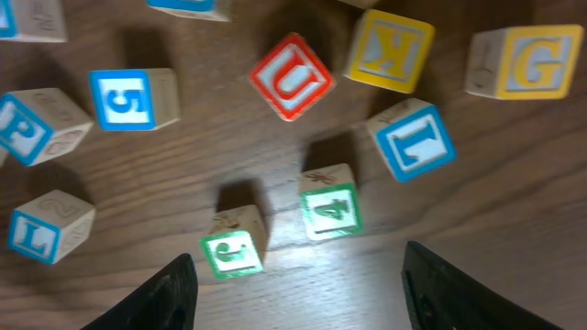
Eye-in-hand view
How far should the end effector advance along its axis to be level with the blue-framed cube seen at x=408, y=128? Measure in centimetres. Around 6.5 cm
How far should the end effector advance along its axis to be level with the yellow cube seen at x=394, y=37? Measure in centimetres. Around 7.0 cm
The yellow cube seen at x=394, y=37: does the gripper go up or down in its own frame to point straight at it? Up
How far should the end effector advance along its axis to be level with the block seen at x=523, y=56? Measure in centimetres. Around 6.7 cm
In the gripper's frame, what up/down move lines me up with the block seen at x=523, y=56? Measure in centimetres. 6.0 cm up
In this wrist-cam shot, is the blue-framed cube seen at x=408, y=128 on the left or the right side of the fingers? Right
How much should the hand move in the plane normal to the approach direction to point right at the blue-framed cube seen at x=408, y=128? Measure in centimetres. 5.6 cm right, 2.7 cm up
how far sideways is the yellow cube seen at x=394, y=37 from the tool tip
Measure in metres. 0.045 m right
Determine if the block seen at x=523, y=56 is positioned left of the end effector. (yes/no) No
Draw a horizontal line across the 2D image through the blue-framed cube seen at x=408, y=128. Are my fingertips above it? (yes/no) No
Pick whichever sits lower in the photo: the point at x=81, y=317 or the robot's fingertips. The point at x=81, y=317
